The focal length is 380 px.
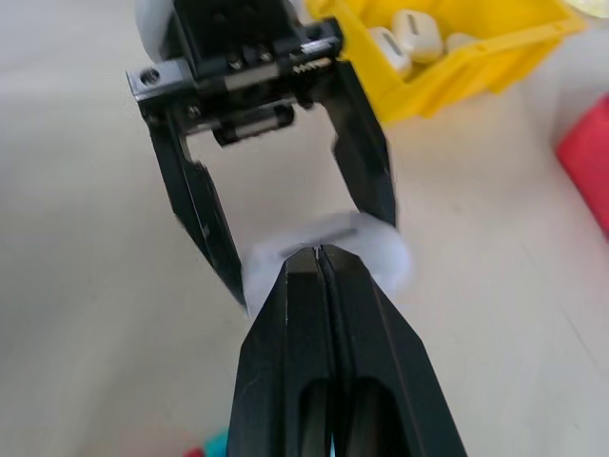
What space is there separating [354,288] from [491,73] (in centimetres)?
31.5

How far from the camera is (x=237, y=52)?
12.6 centimetres

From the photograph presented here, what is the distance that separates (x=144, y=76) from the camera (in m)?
0.127

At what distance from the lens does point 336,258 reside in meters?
0.082

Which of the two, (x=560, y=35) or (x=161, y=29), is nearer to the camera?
(x=161, y=29)

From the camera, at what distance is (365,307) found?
6.8 cm

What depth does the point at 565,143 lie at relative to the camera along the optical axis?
0.335m

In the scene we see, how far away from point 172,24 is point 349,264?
11.4 cm

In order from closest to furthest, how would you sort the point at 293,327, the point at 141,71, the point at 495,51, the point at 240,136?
the point at 293,327
the point at 141,71
the point at 240,136
the point at 495,51

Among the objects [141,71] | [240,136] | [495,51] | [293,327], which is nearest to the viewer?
[293,327]

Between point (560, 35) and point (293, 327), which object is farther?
point (560, 35)

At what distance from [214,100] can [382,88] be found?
0.165 meters

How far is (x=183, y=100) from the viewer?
0.132 metres

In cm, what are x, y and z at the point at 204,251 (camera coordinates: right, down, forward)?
(-3.4, 0.8, 13.3)

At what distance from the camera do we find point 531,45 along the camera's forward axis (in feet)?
0.952

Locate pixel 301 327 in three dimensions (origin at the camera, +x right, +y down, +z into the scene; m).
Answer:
(0.000, 0.017, 0.064)

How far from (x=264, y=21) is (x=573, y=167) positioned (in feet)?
1.076

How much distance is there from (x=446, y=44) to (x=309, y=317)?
13.64 inches

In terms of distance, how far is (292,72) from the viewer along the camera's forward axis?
14.0 cm

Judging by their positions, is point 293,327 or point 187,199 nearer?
point 293,327

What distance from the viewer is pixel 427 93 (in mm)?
276

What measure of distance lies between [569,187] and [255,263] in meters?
0.327

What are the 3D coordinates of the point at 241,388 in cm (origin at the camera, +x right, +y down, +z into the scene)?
(-1.0, 2.6, 6.1)
